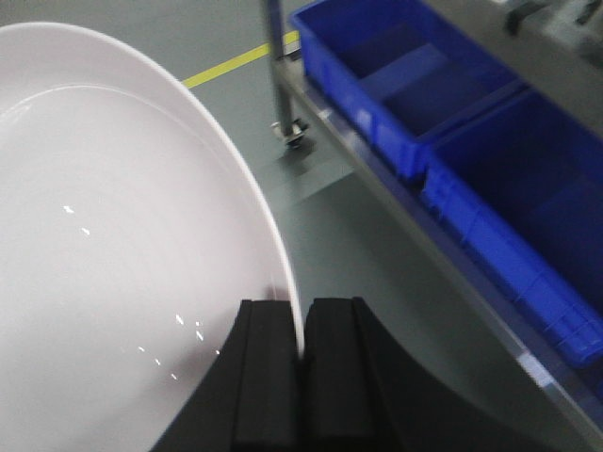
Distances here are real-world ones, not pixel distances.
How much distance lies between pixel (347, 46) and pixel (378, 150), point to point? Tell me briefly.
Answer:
My estimate is 355 mm.
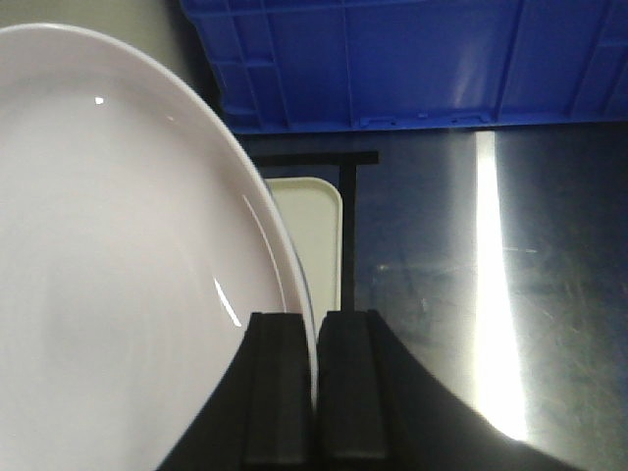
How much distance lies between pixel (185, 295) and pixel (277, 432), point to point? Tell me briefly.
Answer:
My estimate is 91 mm.
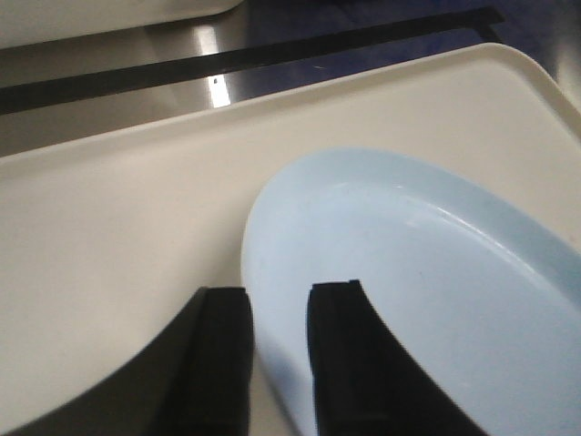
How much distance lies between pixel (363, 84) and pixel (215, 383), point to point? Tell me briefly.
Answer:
My estimate is 232 mm.
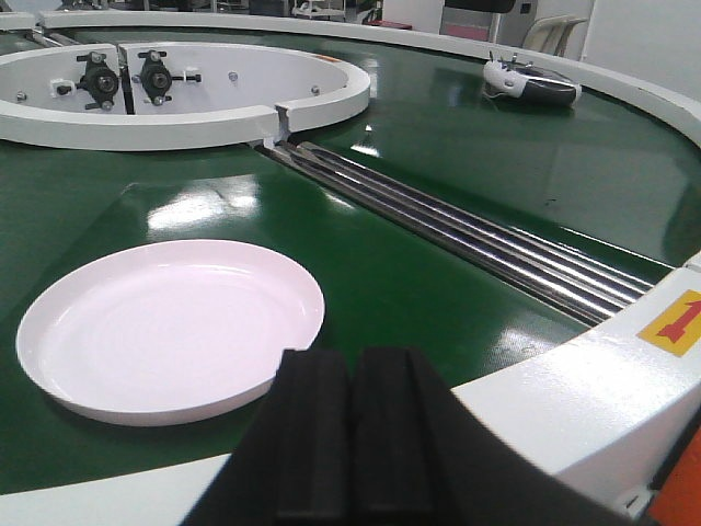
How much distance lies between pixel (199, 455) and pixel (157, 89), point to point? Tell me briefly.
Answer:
My estimate is 991 mm.
